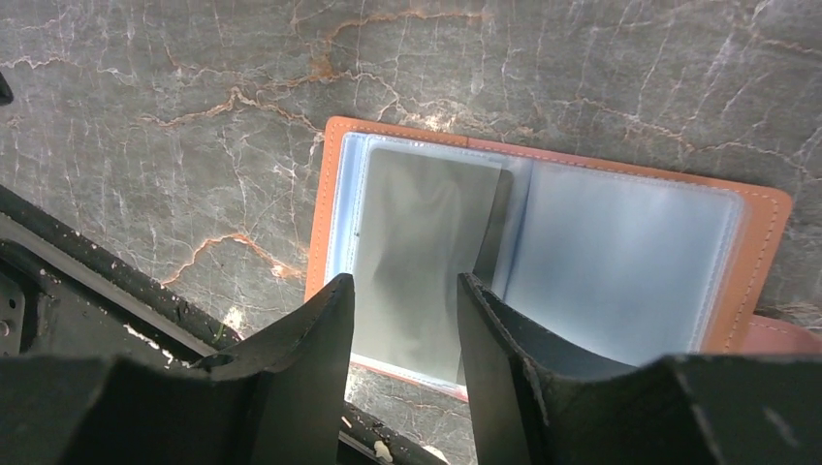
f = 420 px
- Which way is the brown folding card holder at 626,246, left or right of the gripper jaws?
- Right.
